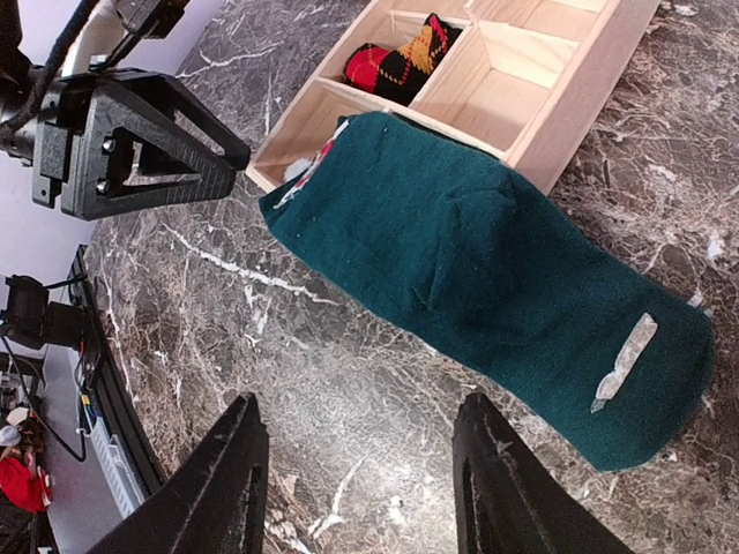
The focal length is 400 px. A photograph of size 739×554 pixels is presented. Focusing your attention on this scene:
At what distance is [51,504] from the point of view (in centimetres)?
51.5

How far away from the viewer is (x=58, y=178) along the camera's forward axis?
0.495 feet

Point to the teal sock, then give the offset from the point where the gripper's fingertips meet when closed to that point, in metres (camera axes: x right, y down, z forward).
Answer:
(497, 266), offset (0.053, -0.035, 0.069)

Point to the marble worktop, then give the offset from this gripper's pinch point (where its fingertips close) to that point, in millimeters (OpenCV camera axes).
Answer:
(346,392), offset (-8, 39, 151)

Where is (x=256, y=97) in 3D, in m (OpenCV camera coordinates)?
(-0.105, -0.187, 0.373)

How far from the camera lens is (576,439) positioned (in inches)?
5.95

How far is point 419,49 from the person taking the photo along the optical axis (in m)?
0.205

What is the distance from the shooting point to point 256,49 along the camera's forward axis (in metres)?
0.407

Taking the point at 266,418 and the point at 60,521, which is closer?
the point at 266,418

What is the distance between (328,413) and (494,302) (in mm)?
130

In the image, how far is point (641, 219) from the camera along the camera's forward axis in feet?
0.525

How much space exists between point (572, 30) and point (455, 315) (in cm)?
20.7

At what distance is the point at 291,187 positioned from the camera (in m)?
0.213

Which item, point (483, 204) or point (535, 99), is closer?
point (483, 204)

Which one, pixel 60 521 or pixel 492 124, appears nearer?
pixel 492 124

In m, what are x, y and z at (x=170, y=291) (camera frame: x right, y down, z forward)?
(-0.191, 0.013, 0.373)

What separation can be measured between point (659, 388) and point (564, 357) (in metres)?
0.049

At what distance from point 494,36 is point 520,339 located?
0.171 m

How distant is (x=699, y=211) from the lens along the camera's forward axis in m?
0.143
